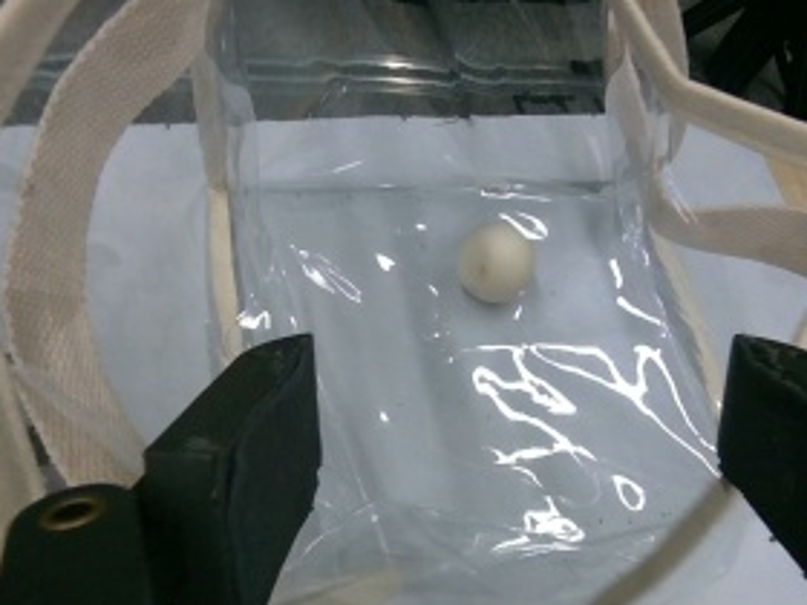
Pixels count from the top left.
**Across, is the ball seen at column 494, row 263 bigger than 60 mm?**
no

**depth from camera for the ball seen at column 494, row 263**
337 mm

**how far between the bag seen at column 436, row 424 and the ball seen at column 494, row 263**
96 mm

